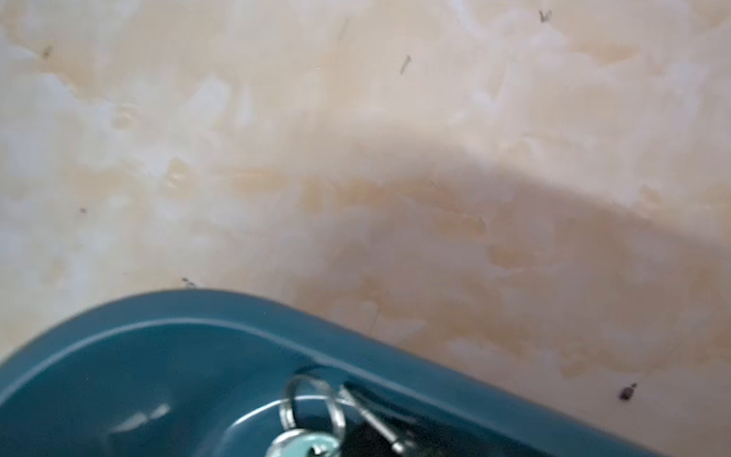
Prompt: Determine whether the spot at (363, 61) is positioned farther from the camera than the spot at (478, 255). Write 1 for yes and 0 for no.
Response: 1

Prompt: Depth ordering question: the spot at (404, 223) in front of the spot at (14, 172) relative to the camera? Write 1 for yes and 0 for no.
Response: 1

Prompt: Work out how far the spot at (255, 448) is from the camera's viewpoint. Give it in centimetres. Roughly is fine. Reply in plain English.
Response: Somewhere near 14 cm.

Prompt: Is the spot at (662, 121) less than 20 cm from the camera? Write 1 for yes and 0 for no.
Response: 1

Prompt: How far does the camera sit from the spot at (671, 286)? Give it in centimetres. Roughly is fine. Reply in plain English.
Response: Maybe 12 cm.

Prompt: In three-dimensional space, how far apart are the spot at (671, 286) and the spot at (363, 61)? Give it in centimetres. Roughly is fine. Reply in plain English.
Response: Around 12 cm.

